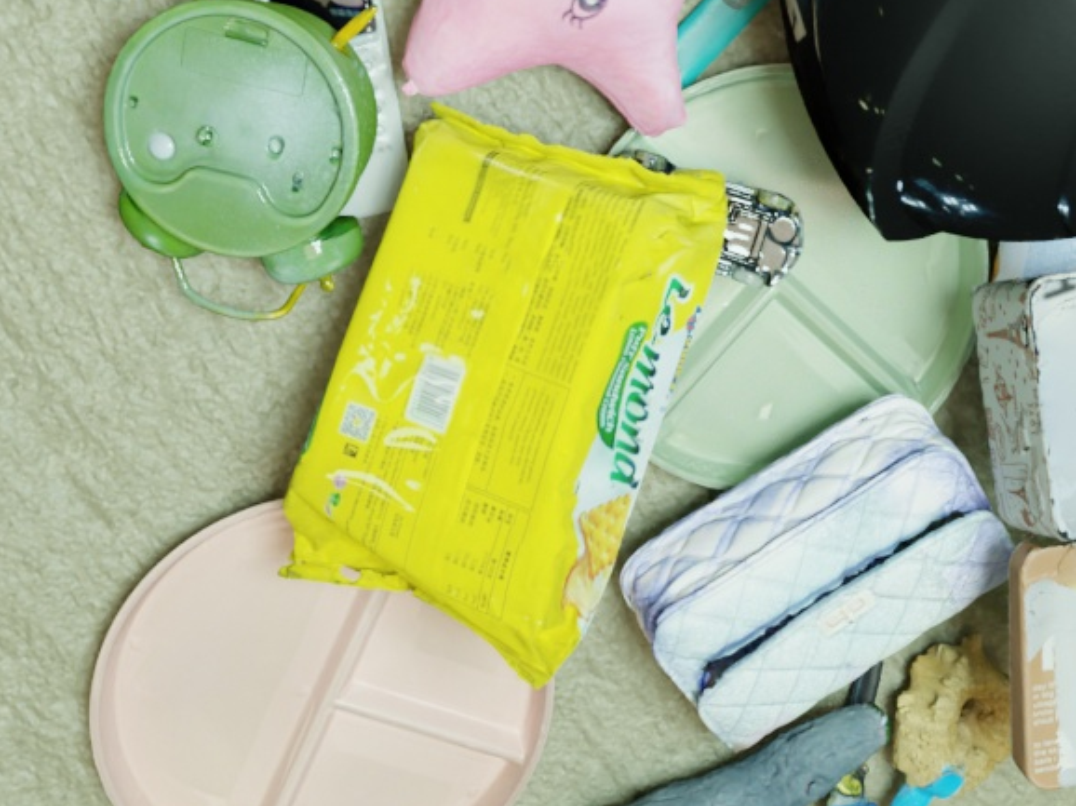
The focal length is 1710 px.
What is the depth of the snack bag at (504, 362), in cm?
79.2
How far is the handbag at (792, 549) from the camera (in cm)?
89.8
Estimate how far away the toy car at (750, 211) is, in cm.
84.2
